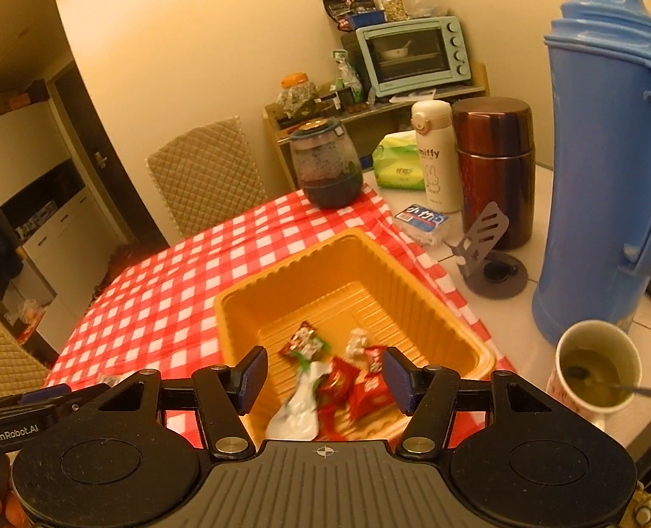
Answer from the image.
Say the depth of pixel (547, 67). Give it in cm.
67.5 centimeters
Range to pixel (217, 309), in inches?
14.9 inches
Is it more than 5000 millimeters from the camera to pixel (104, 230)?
no
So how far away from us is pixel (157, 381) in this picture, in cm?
7.7 centimeters
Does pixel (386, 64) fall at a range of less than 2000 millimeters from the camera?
yes
